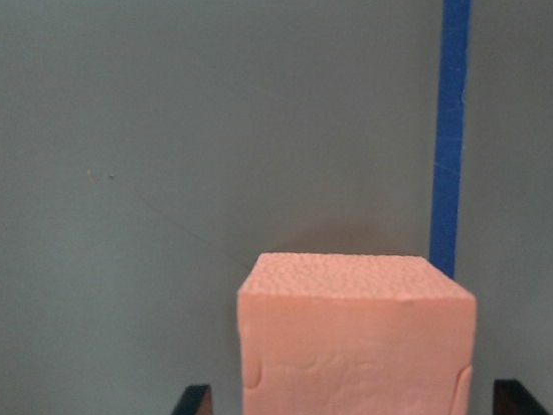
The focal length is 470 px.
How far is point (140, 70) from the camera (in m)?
0.17
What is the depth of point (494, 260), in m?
0.18
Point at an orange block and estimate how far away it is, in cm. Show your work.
Position in the image: (358, 365)
Endpoints: (241, 359), (471, 359)
Apparent span = 471 - 241 = 230 px
Actual span ≈ 6.2 cm
Depth = focal length * actual span / apparent span = 470 * 6.2 / 230 = 12.7 cm
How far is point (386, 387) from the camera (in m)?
0.12
